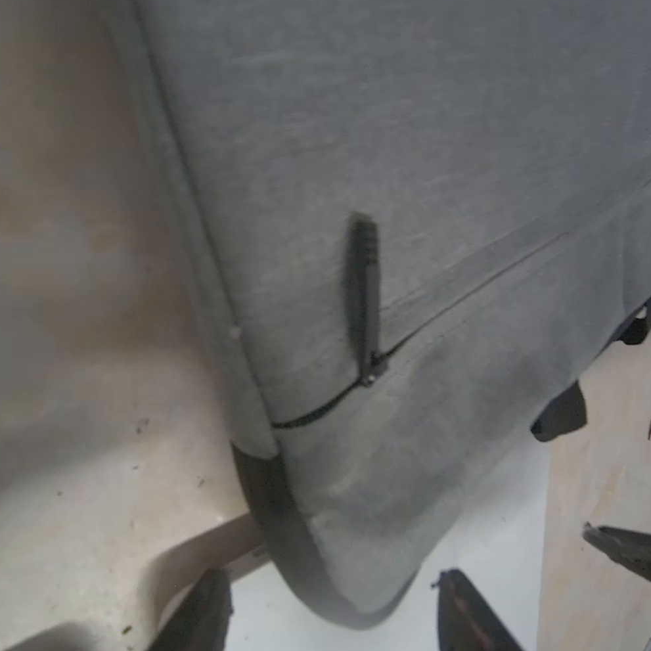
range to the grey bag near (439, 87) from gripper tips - 105 mm
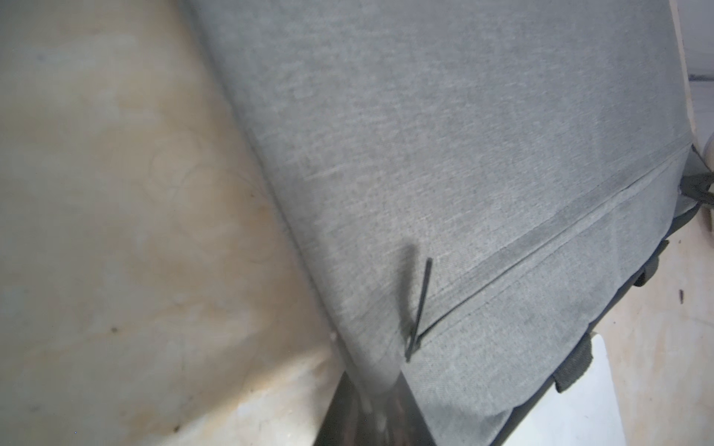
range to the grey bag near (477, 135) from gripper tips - 104 mm
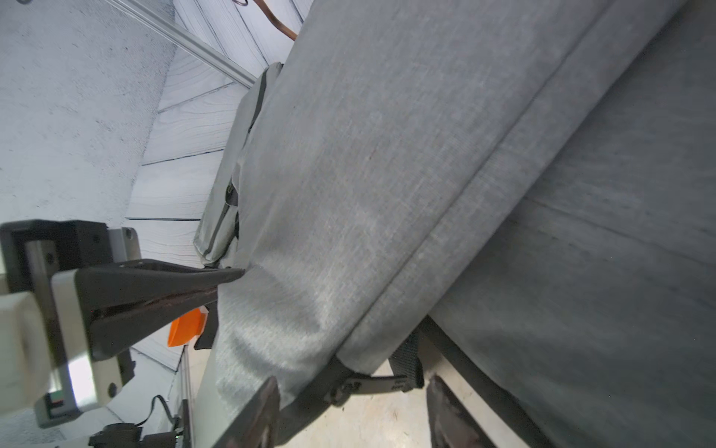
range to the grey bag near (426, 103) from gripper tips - 100 mm
